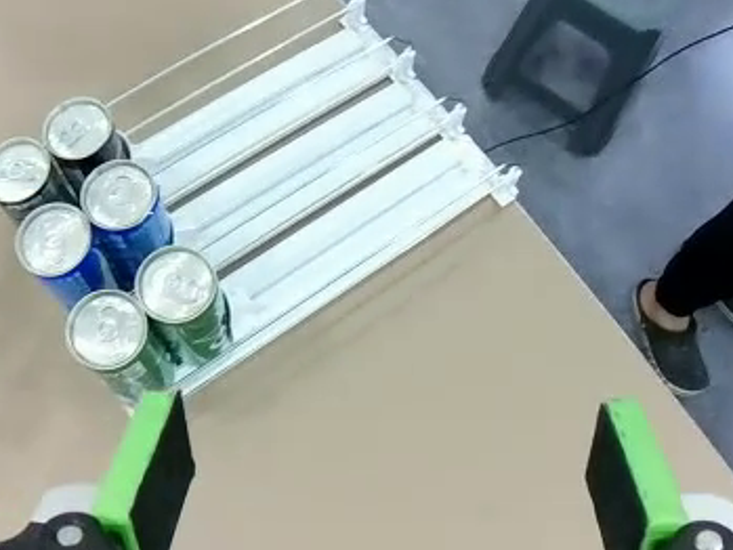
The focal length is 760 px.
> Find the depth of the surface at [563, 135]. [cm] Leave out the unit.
174.1
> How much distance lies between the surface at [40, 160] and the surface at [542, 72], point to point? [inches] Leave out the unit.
57.4
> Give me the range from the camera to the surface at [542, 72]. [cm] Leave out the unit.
173.7
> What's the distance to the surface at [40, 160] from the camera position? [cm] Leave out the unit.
50.3
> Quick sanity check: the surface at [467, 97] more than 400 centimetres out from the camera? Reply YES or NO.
NO
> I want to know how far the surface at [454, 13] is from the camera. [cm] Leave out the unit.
181.9
